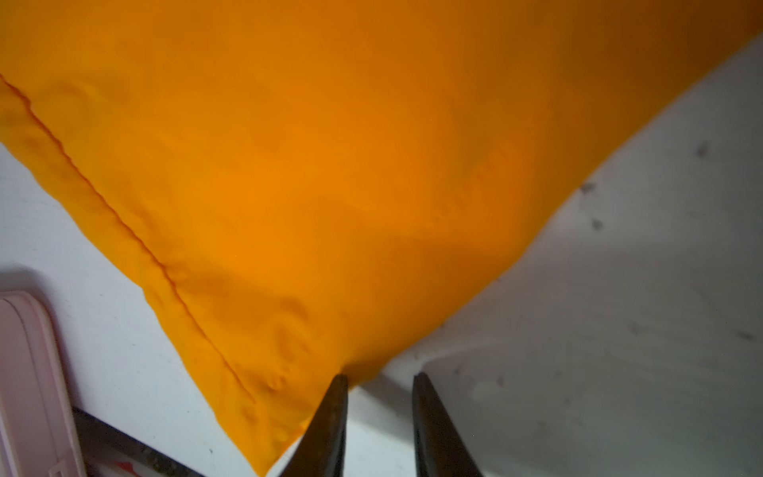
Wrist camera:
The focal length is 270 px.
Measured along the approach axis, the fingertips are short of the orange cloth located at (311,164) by 0.022 m.
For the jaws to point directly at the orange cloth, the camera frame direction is up.
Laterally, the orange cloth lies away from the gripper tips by 0.020 m left.
